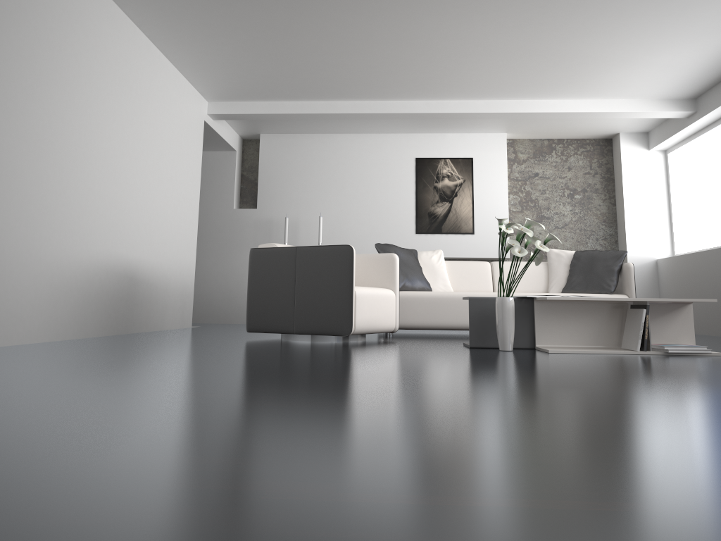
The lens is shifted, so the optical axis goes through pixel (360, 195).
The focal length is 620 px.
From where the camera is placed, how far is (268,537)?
671 mm

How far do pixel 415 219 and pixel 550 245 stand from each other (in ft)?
5.92

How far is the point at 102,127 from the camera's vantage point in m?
4.55

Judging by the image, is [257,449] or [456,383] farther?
[456,383]

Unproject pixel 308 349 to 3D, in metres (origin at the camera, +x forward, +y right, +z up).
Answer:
(3.51, -0.29, -0.87)

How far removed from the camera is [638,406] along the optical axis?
1.61 metres

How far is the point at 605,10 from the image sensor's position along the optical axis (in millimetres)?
4737

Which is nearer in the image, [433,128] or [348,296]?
[348,296]

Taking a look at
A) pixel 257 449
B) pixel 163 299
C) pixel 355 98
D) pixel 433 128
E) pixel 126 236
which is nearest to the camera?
pixel 257 449

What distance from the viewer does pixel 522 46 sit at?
5409 mm

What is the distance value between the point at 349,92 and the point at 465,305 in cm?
263

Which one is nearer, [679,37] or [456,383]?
[456,383]

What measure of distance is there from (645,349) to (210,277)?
574 centimetres

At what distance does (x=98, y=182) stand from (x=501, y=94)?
164 inches

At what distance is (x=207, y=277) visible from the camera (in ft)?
26.3

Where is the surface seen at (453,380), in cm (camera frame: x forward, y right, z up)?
(213, 32, -63)

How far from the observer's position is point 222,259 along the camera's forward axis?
804 cm

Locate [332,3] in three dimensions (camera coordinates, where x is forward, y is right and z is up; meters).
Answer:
(4.69, -0.21, 1.46)

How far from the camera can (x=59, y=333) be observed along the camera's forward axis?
157 inches

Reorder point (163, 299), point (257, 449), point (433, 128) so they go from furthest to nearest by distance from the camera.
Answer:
point (433, 128)
point (163, 299)
point (257, 449)

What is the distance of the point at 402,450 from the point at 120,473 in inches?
18.2

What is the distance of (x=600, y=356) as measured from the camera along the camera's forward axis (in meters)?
3.35

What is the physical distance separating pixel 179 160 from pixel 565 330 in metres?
4.01
